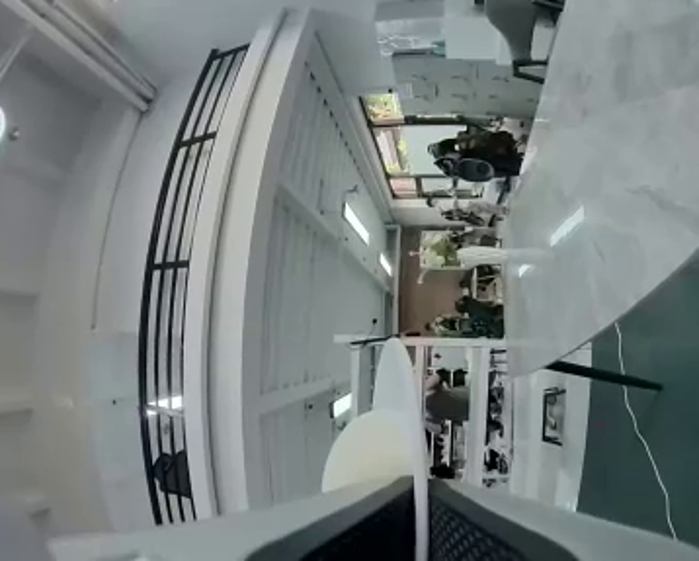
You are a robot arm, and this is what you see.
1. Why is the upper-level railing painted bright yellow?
It isn't yellow; it's black.
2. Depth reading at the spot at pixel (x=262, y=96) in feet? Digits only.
8.2
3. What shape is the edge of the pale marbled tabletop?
Curved
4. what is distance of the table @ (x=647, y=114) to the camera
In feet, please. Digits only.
0.8
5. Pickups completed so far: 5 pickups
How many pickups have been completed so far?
So far, 5 pickups have been completed.
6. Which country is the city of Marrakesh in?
Morocco
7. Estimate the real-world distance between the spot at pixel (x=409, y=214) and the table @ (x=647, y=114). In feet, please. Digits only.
16.8
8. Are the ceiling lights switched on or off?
Switched on
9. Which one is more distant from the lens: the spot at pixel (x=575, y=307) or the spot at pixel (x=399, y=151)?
spot at pixel (x=399, y=151)
